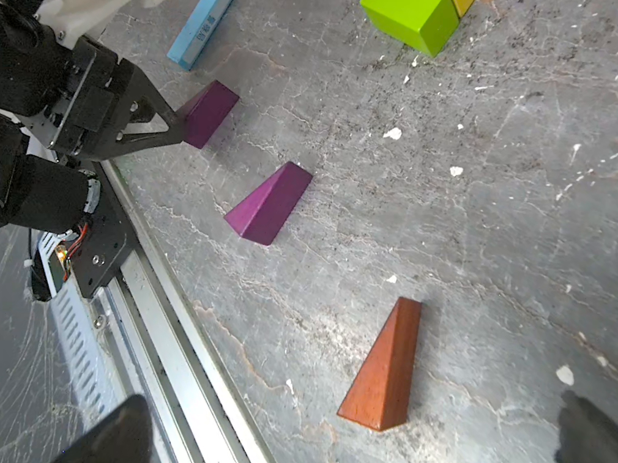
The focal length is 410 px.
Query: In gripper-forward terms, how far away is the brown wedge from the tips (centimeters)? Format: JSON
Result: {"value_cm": 7.9}
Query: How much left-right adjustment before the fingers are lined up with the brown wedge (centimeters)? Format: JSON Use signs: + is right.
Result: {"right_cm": 1.0}
